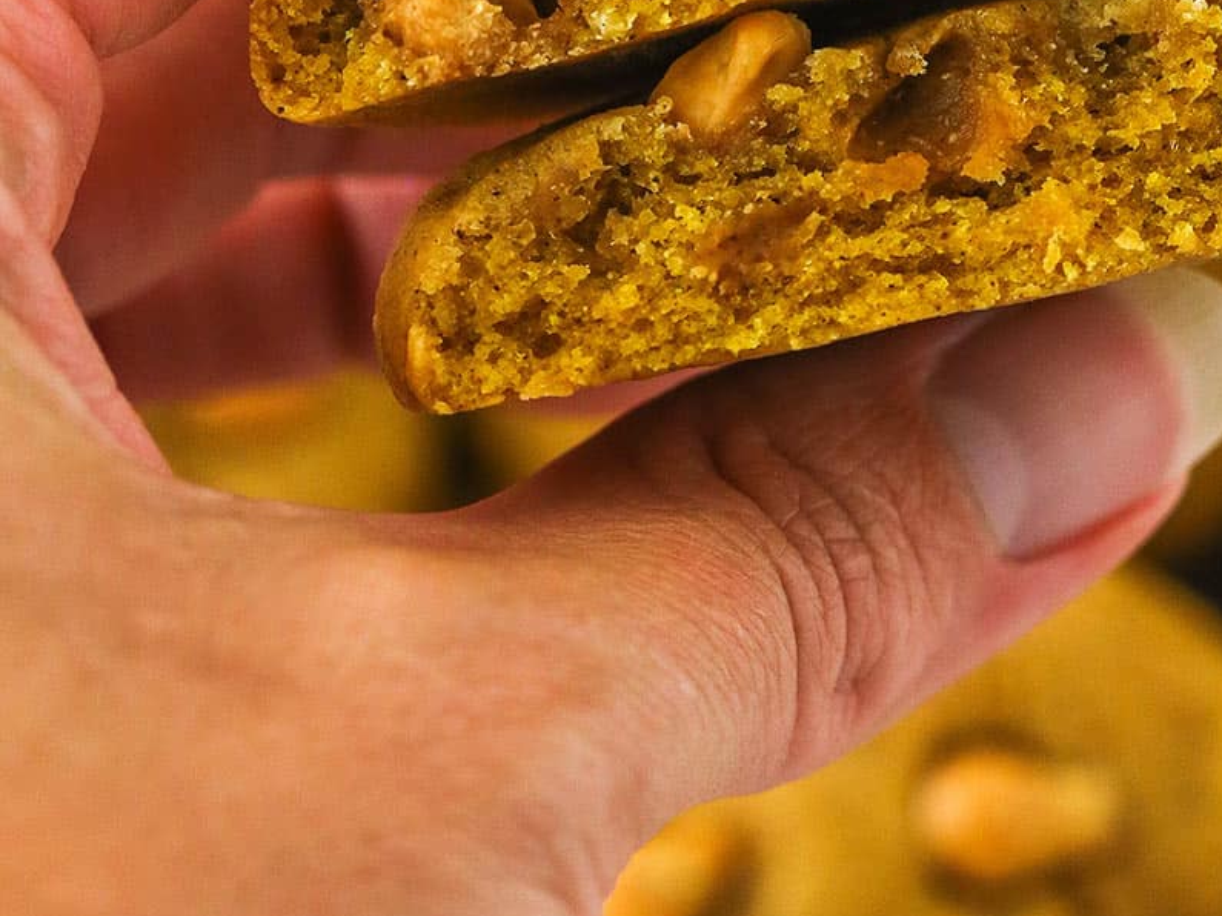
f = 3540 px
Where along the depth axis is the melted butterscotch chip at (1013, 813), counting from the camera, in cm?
The melted butterscotch chip at (1013, 813) sits about 22.7 cm away.

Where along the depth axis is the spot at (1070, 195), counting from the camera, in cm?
The spot at (1070, 195) sits about 16.8 cm away.

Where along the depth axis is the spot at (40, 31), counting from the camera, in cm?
The spot at (40, 31) sits about 16.4 cm away.

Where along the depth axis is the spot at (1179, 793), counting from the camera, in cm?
The spot at (1179, 793) sits about 23.3 cm away.

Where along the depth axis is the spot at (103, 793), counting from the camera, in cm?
The spot at (103, 793) sits about 14.3 cm away.

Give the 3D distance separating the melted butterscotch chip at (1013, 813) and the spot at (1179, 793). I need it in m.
Close to 0.012 m.

